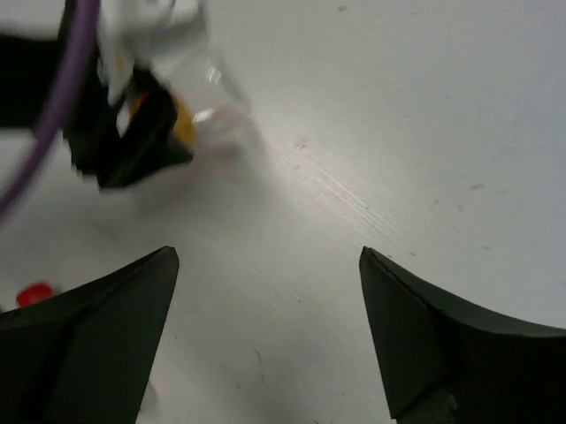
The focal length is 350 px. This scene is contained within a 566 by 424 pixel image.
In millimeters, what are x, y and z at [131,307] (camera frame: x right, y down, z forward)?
(-47, 28, 106)

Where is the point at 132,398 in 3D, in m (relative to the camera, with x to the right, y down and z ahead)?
(-0.047, 0.057, 0.108)

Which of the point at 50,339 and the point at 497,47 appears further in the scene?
the point at 497,47

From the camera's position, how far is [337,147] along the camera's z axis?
355 millimetres

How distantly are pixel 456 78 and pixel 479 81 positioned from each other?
0.023 metres

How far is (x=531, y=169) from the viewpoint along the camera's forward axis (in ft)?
1.105

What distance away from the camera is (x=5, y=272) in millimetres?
371

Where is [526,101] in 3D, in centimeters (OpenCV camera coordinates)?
(24.4, -11.7, 34.4)

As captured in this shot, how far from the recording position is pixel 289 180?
355 millimetres

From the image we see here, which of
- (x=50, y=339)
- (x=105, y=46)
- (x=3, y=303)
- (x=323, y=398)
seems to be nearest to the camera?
(x=50, y=339)

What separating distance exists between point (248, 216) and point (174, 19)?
213mm

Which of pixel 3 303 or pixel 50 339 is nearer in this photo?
pixel 50 339

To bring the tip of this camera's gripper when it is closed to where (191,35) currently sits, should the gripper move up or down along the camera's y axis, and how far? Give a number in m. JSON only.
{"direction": "up", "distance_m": 0.111}

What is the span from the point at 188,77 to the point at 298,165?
0.156 meters

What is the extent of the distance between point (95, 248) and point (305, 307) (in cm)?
22.9

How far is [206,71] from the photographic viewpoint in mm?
375

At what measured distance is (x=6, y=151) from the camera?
0.385 metres

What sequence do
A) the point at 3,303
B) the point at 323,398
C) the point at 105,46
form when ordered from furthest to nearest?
the point at 3,303
the point at 323,398
the point at 105,46

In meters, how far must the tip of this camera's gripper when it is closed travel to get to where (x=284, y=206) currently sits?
0.206

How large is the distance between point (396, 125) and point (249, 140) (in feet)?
0.497

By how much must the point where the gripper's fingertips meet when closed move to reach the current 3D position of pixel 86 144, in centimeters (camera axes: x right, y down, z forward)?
(-11.7, -6.2, 6.6)

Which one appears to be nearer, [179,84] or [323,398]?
[323,398]

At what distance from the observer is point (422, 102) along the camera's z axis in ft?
1.156

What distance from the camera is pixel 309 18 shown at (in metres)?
0.372

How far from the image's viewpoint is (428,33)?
35.9cm

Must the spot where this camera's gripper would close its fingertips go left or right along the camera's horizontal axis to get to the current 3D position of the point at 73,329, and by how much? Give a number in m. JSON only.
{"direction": "left", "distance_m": 0.041}

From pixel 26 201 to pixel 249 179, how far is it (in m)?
0.249
